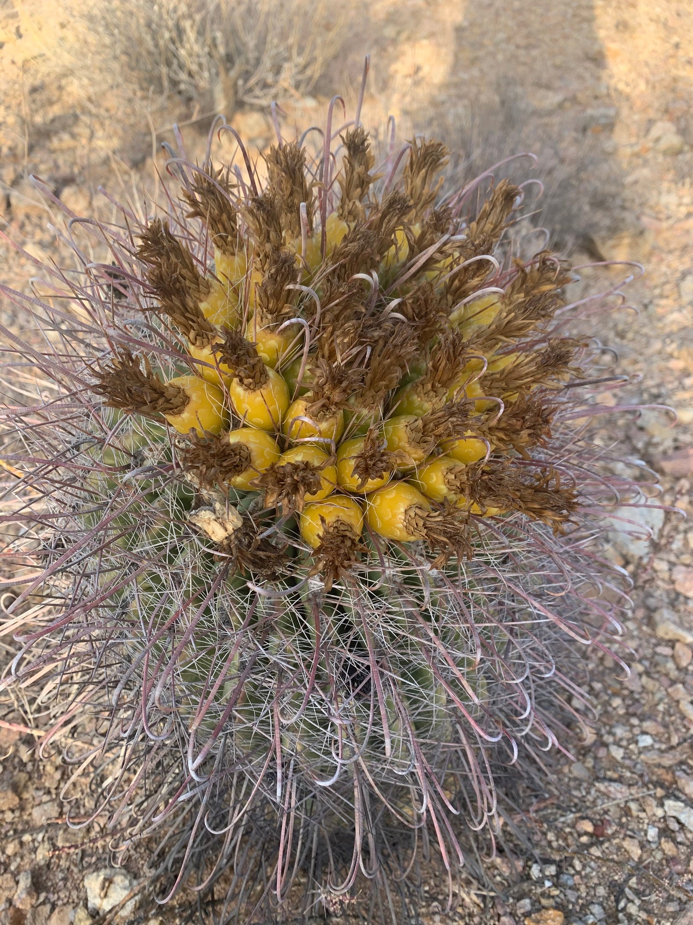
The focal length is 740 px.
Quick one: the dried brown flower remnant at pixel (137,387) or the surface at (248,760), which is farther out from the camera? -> the surface at (248,760)
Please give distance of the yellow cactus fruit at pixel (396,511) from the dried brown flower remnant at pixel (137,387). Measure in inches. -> around 5.4 in
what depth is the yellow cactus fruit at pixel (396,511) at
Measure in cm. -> around 35.7 cm
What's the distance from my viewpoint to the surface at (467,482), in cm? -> around 35.8 cm
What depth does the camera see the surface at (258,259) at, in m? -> around 0.394 m
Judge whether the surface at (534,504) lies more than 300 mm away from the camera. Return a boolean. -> true
